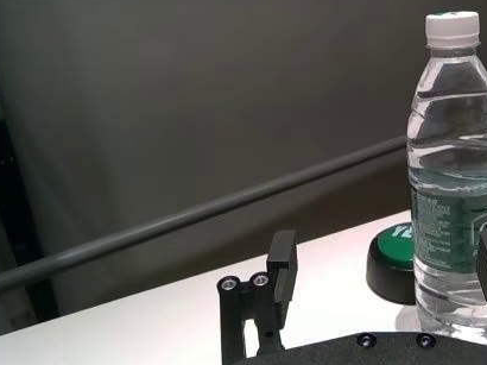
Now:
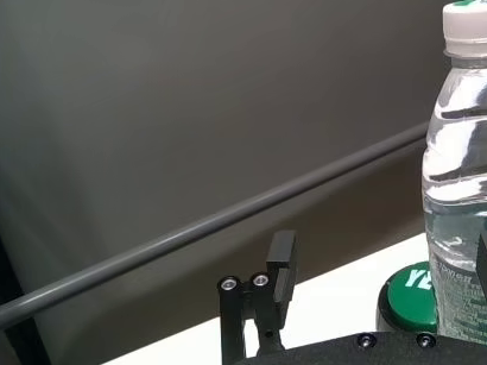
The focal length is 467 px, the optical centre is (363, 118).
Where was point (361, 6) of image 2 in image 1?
[365, 24]
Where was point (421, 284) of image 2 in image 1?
[404, 234]
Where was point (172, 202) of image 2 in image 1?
[185, 189]
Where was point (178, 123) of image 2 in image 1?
[196, 117]
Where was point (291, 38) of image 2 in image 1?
[301, 49]
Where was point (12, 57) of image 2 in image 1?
[60, 49]
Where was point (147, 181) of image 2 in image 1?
[165, 168]
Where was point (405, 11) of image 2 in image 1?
[404, 31]
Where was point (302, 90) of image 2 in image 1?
[307, 96]
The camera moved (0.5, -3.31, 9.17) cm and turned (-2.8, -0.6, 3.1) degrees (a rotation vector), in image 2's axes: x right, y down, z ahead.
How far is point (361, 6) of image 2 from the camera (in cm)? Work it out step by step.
Match in image 1: (365, 24)
Lens distortion: small
With the camera's turn undone = (365, 24) rotated by (2.8, 0.6, -3.1) degrees = (364, 0)
Shift in y = 0 - 6 = -6 px, too small to triangulate
Depth by eye: about 89.2 cm
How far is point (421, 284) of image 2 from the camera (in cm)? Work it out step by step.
Match in image 1: (404, 234)
Lens distortion: small
With the camera's turn undone = (404, 234) rotated by (2.8, 0.6, -3.1) degrees = (414, 208)
Shift in y = 208 - 284 = -76 px
Pixels from centre = 208 - 118 = 90 px
Depth = (focal length * move down - pixels from centre * move ahead) / shift = (467 * (-3.31) - 90 * 9.17) / (-76) = (-1545.77 - 825.3) / (-76) = -2371.07 / (-76) = 31.2 cm
